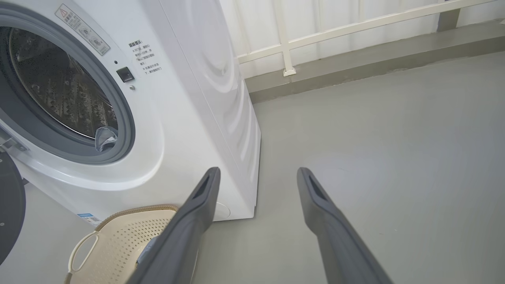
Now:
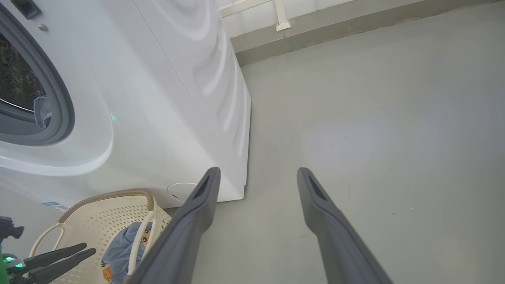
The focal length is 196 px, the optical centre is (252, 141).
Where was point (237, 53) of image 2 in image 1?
[250, 93]
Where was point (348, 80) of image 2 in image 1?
[344, 121]
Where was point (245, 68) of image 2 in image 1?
[257, 105]
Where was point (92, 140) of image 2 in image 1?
[141, 163]
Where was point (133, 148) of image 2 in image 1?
[173, 170]
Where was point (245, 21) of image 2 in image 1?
[257, 66]
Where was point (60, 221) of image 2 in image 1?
[96, 229]
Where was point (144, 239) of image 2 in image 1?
hidden
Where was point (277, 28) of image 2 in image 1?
[285, 74]
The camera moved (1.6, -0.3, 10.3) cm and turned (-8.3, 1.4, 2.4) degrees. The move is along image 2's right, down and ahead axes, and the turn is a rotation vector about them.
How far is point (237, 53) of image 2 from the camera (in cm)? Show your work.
In image 1: (250, 93)
Lens distortion: small
Corrected for the turn = (250, 93) rotated by (8.3, -1.4, -2.4) degrees = (242, 62)
Parallax in y = 62 - 53 = 9 px, too small to triangulate
Depth by eye ≈ 88.3 cm
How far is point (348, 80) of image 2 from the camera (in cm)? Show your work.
In image 1: (344, 121)
Lens distortion: small
Corrected for the turn = (344, 121) rotated by (8.3, -1.4, -2.4) degrees = (339, 88)
Parallax in x = 339 - 348 = -9 px, too small to triangulate
Depth by eye ≈ 63.6 cm
